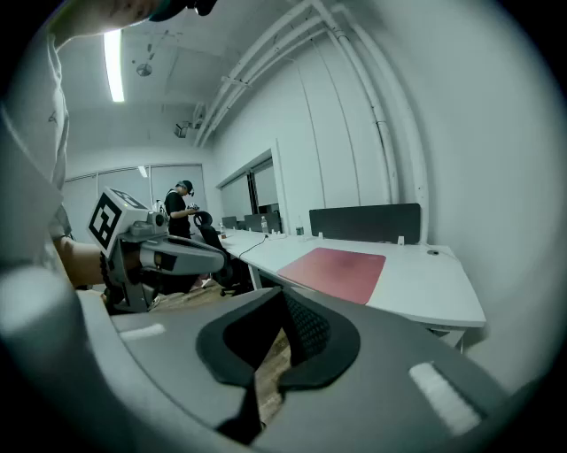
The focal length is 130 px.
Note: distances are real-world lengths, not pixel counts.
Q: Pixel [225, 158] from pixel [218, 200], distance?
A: 104cm
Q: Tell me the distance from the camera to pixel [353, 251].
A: 75cm
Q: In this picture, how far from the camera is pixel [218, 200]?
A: 298cm
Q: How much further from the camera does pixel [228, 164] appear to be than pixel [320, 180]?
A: 117cm
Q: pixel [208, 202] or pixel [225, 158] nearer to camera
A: Pixel [225, 158]
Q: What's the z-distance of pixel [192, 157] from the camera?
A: 255cm
